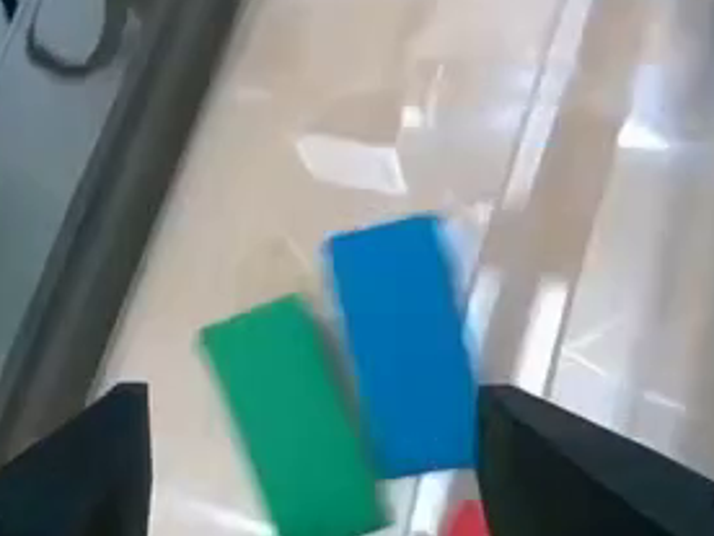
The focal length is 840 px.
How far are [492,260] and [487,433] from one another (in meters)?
0.138

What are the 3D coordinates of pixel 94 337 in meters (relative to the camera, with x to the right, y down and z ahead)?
(-0.081, 0.021, 0.249)

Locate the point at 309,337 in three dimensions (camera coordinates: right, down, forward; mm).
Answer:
(-13, 18, 219)

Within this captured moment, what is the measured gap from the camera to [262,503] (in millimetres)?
213

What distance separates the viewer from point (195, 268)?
259 millimetres

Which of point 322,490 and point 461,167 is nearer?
point 322,490

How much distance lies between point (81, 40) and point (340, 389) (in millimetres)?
145

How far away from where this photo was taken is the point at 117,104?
260 mm

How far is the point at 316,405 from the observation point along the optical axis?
0.699ft

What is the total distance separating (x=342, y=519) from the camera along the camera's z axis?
0.213 meters

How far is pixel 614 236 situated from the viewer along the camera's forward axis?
0.236 metres

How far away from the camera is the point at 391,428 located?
0.220 m

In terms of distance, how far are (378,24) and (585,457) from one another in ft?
0.702

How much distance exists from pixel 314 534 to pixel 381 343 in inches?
2.04

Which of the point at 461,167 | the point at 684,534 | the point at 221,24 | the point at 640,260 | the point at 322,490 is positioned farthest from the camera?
the point at 221,24

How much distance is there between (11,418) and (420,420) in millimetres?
117

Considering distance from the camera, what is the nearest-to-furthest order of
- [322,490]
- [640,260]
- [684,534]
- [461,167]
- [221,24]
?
1. [684,534]
2. [322,490]
3. [640,260]
4. [461,167]
5. [221,24]

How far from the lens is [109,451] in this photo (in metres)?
0.081

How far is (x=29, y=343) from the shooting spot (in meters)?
0.238

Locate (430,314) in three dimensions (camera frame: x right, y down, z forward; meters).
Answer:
(0.018, 0.012, 0.217)

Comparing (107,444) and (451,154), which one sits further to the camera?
(451,154)

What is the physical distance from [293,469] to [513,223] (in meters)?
0.092

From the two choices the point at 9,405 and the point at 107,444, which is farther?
the point at 9,405
